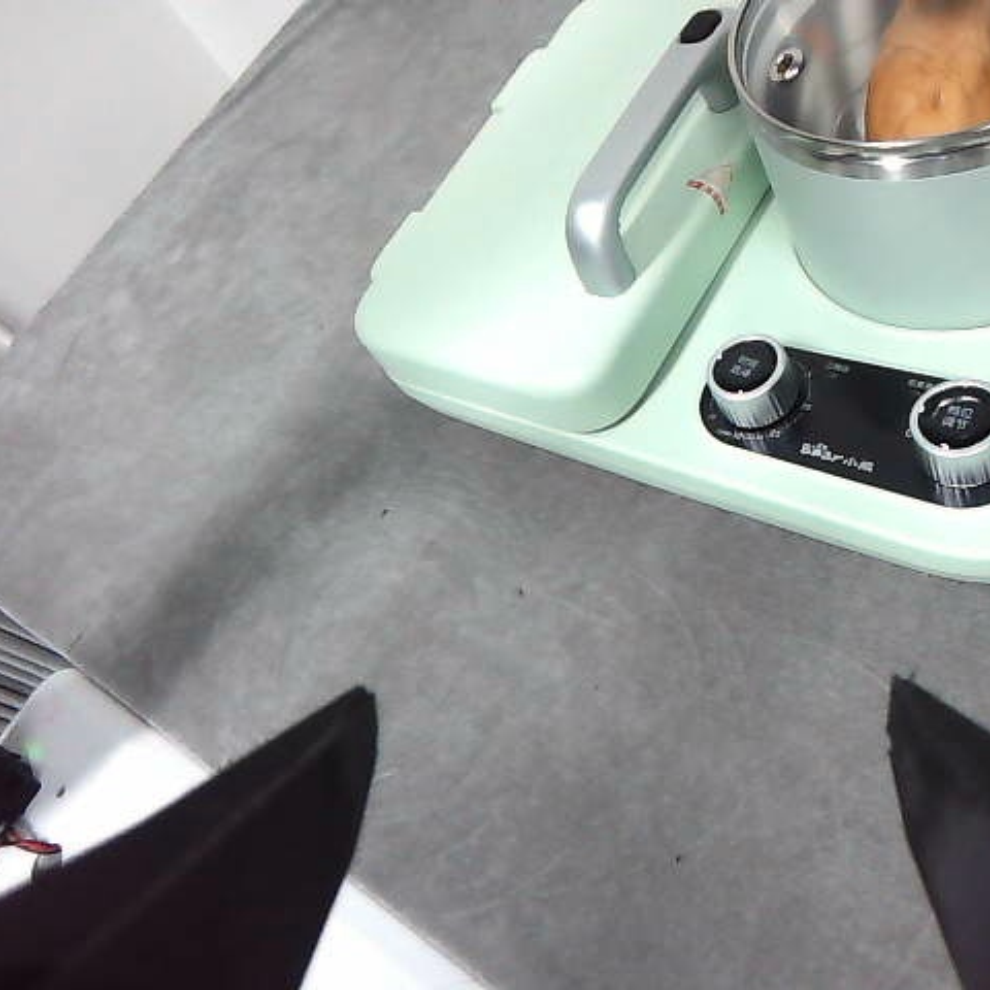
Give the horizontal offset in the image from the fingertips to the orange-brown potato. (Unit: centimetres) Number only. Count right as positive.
11.3
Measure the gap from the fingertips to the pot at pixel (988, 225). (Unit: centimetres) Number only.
25.3
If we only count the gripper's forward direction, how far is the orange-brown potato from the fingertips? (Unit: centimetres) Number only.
25.0
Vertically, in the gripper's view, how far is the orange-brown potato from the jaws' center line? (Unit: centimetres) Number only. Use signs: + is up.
9.4
